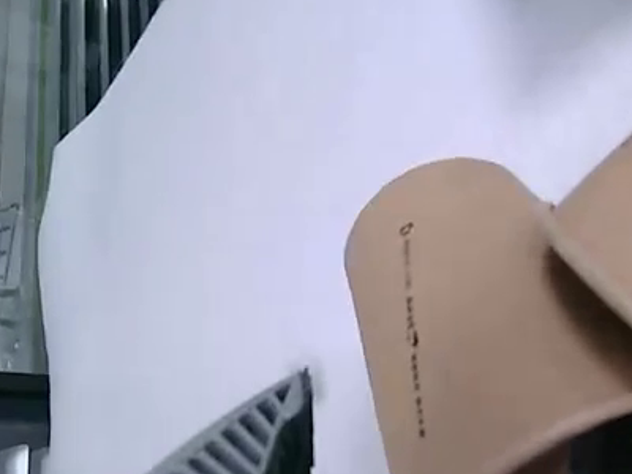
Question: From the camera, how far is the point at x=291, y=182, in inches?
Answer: ~11.5 inches

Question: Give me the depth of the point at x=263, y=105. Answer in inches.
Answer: ~12.6 inches

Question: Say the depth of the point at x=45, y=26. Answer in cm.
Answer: ~76.1 centimeters

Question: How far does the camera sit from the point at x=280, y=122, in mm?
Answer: ~306 millimeters

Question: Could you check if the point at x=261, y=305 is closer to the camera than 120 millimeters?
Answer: Nope

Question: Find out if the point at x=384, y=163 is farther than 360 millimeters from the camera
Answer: Nope

